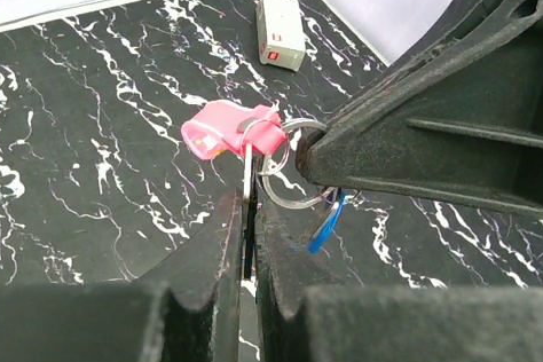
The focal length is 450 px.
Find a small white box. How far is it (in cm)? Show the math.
Position in the image: (281, 38)
Edge pixels: (257, 33), (302, 30)
Size in the image = √((302 − 257)² + (33 − 30)²) = 45 px
Real size ≈ 6.1 cm
Depth = focal length × real size ÷ size in the image = 450 × 6.1 ÷ 45 = 61.0 cm
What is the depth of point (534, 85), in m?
0.145
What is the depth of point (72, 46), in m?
0.521
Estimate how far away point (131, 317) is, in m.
0.035
